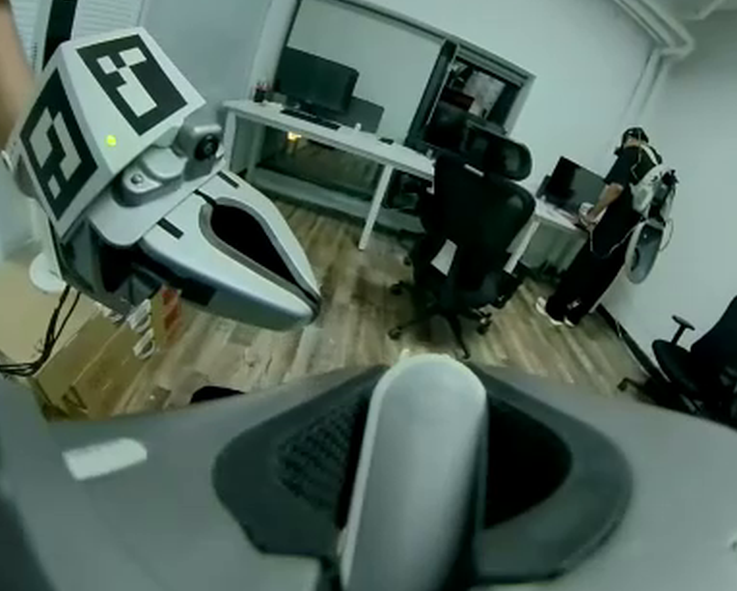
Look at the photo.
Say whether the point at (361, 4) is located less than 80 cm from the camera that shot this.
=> No.
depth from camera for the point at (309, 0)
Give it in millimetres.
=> 1657 mm.
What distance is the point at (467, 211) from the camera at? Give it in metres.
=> 1.116 m.
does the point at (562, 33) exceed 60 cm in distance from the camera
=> Yes.
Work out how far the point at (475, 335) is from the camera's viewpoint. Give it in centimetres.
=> 181.3 cm.
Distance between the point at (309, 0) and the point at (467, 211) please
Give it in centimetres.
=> 231.9 cm.
